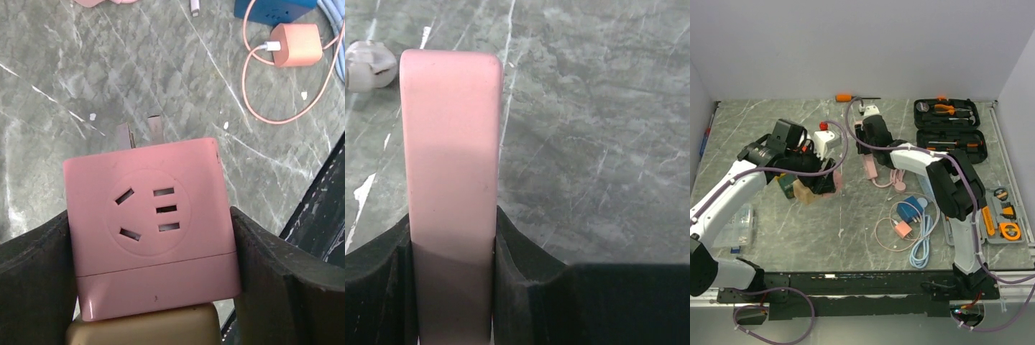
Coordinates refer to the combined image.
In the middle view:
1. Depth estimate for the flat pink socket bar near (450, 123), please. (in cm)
8.4 cm
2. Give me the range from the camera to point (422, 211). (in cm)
9.1 cm
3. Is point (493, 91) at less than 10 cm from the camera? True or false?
True
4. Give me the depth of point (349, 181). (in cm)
19.8 cm
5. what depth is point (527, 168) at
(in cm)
20.5 cm
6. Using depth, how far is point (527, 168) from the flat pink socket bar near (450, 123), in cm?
12.4 cm
